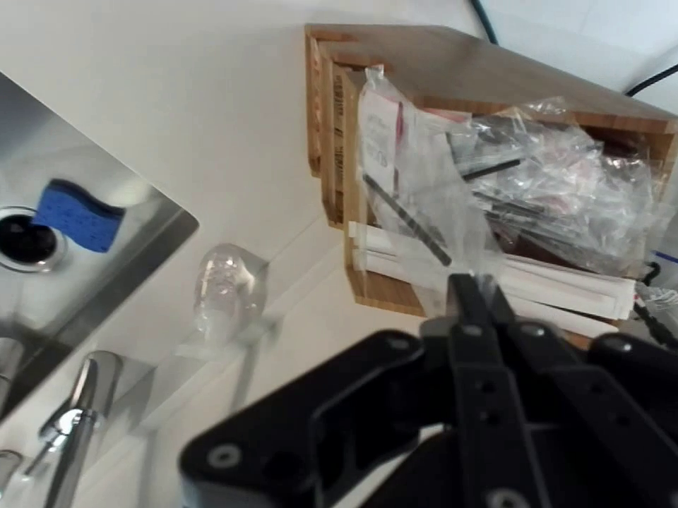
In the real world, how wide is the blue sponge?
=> ~7.6 centimetres
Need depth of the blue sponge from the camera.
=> ~79.0 centimetres
